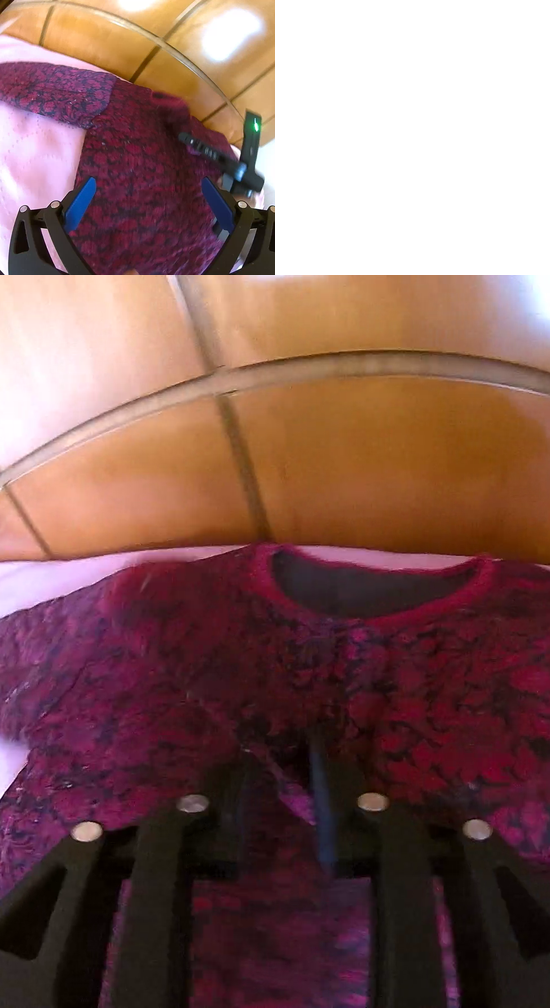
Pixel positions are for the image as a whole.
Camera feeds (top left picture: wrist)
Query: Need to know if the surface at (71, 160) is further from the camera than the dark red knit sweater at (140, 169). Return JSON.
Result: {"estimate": false}
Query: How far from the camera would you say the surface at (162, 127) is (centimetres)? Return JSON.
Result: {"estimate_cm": 28.2}
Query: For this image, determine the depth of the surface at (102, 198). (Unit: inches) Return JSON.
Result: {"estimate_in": 5.7}
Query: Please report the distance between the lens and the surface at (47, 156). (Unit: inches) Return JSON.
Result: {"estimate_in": 6.0}
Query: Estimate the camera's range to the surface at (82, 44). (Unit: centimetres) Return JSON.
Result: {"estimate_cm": 33.7}
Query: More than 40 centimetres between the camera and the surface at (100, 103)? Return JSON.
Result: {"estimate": false}
